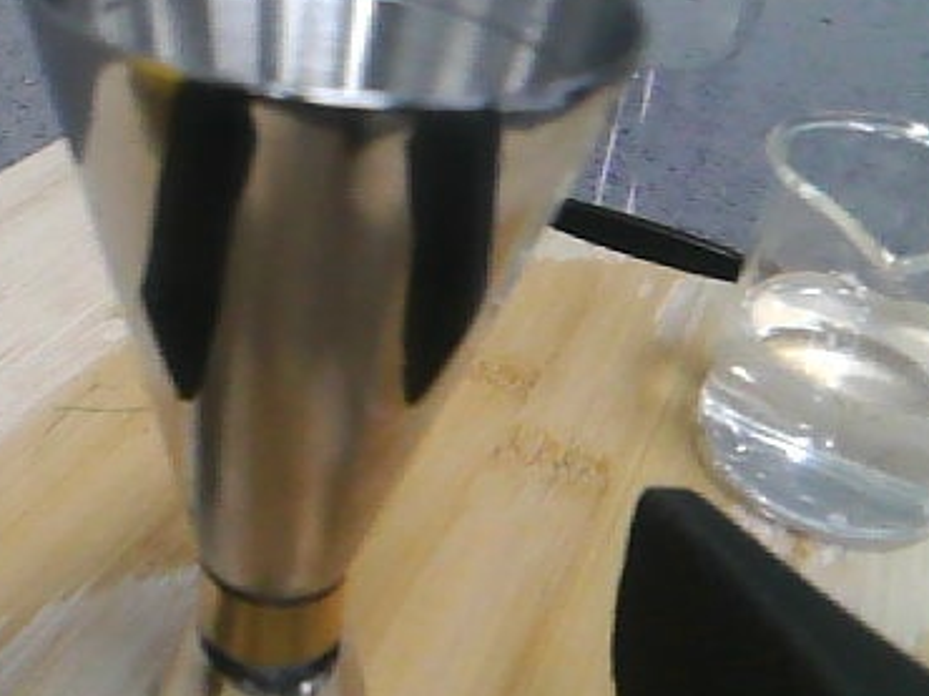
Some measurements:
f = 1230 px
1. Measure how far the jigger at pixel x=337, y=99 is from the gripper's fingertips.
around 5.9 centimetres
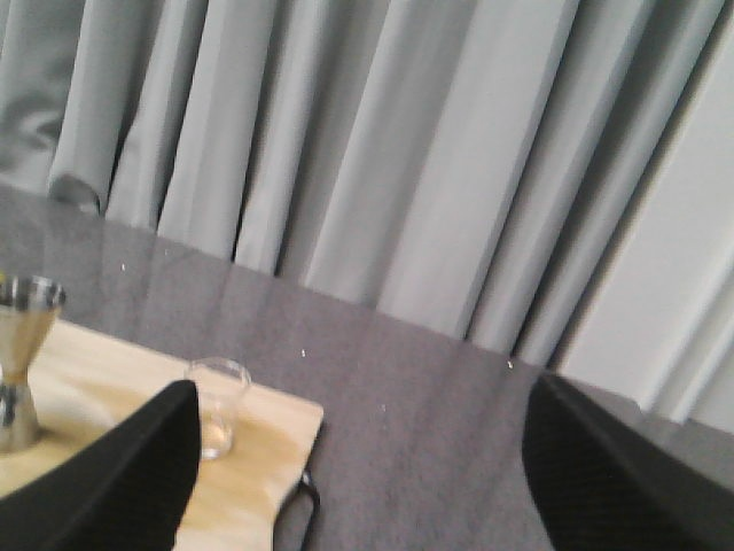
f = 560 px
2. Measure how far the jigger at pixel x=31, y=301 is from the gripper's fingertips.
around 32.1 centimetres
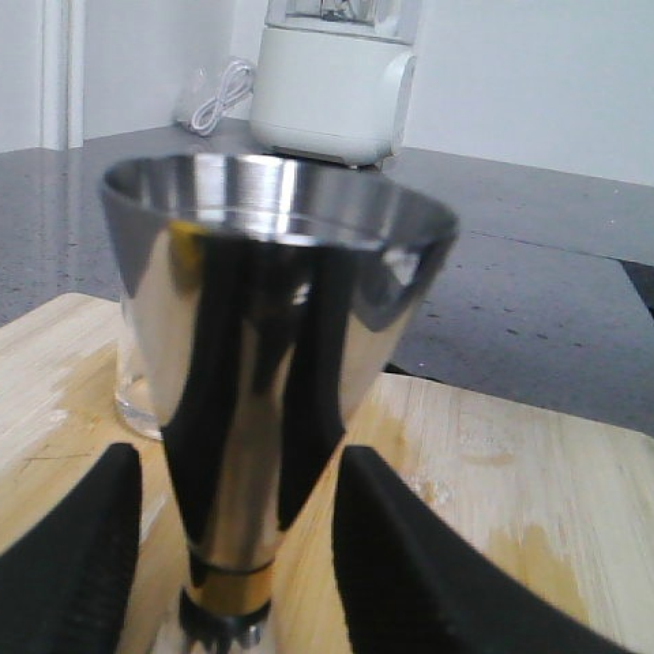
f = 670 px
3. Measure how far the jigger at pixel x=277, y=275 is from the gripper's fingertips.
around 5.9 centimetres
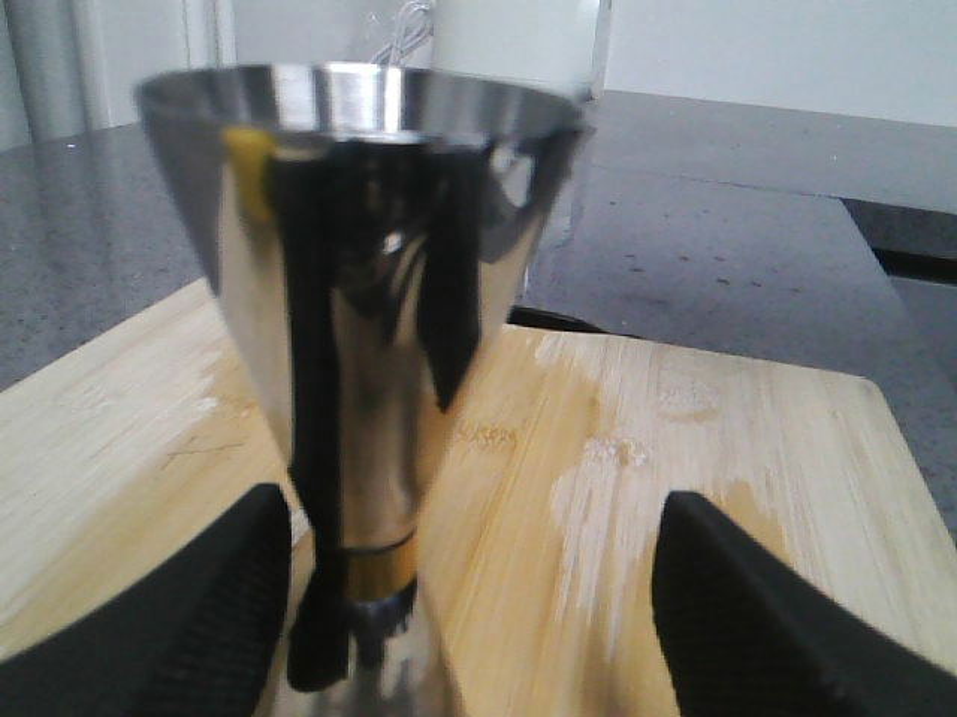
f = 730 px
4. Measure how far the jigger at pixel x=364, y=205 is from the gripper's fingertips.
around 6.8 centimetres
